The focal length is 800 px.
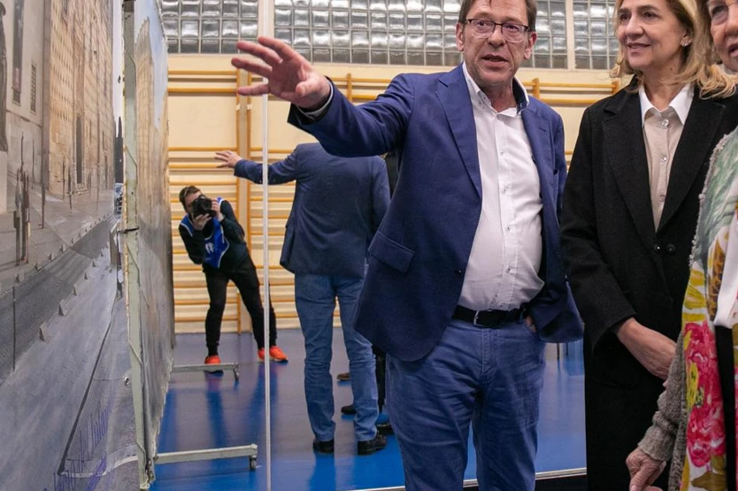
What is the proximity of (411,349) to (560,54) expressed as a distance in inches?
154

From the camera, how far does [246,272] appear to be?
4.31 meters

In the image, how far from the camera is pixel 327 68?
6.36 metres

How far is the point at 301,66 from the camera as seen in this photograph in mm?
1494

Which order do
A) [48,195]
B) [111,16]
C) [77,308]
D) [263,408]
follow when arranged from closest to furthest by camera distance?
[48,195]
[77,308]
[111,16]
[263,408]

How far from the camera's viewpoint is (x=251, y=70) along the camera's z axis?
4.73ft

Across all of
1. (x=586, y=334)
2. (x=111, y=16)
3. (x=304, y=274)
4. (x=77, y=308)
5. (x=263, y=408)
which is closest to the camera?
(x=77, y=308)

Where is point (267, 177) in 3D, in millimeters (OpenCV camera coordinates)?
(-426, -291, 3390)

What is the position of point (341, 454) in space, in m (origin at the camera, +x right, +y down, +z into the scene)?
(-0.12, 0.96, 3.76)

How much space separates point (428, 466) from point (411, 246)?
1.61 feet

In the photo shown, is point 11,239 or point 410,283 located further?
point 410,283

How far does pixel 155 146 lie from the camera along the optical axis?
3.29 meters

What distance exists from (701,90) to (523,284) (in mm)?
580

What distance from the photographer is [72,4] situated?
1.33 metres

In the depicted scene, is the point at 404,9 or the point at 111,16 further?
the point at 404,9

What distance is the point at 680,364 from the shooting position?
138 cm

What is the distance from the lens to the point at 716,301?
1.28 m

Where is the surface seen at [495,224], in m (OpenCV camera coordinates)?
(0.29, -0.05, 1.82)

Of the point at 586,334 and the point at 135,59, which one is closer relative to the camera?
the point at 586,334

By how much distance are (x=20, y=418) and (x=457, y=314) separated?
1050 millimetres

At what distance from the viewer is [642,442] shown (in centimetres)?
146

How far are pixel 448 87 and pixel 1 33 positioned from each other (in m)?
1.19

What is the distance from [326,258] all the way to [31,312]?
2701 millimetres
